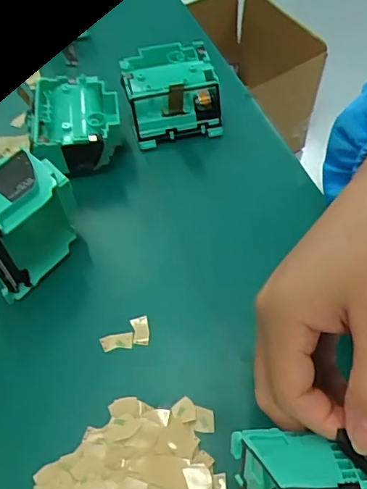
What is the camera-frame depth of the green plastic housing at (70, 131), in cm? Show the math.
Edges: (77, 76), (77, 175)
True size parallel to the image plane ~ 7.7 cm
Apparent size = 175 - 76 = 99 px
Focal length ~ 500 px
Distance = focal length * true size / apparent size = 500 * 7.7 / 99 = 38.9 cm
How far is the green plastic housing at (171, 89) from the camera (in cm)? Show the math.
Edges: (155, 45), (174, 141)
True size parallel to the image plane ~ 8.0 cm
Apparent size = sqrt((174 - 155)**2 + (141 - 45)**2) = 98 px
Distance = focal length * true size / apparent size = 500 * 8.0 / 98 = 40.8 cm
